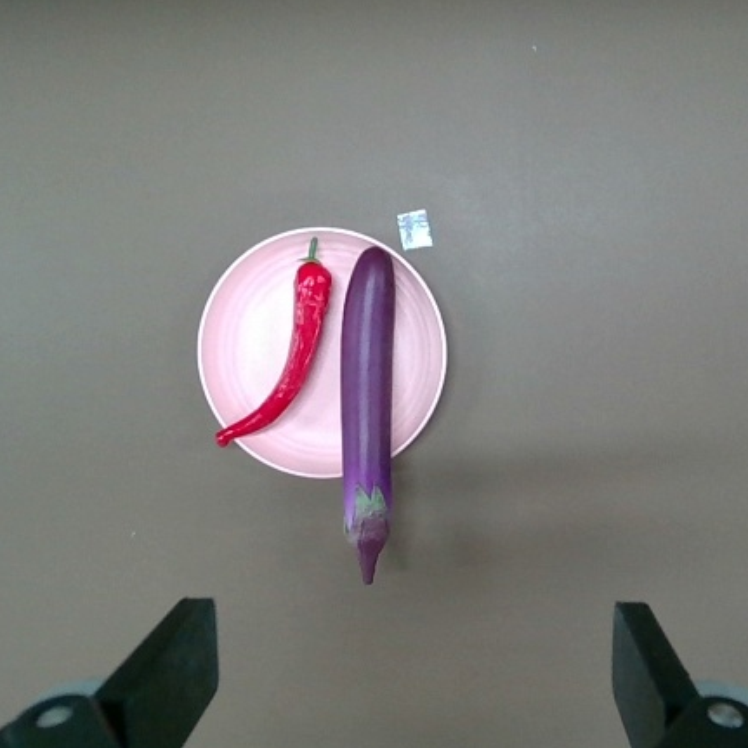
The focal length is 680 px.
<question>which direction does the pink plate at (249, 311) need to be dragged to reach the eggplant, right or left?
Options: right | left</question>
<answer>right</answer>
<question>Hey, can you tell me if the eggplant is wider than 2 cm?
Options: No | Yes</question>
<answer>Yes</answer>
<question>If the robot picked up the pink plate at (249, 311), which horizontal direction would it need to carry it to reach the small white tag?
Options: right | left</question>
<answer>right</answer>
<question>If the red chili pepper at (313, 280) had to go to where the pink plate at (249, 311) is, what would the move be in the camera's left/right, up/down and forward/back directions?
Options: right by 6 cm, down by 2 cm, forward by 3 cm | left by 6 cm, down by 2 cm, forward by 3 cm | left by 6 cm, up by 2 cm, forward by 3 cm | right by 6 cm, up by 2 cm, forward by 3 cm</question>
<answer>left by 6 cm, down by 2 cm, forward by 3 cm</answer>
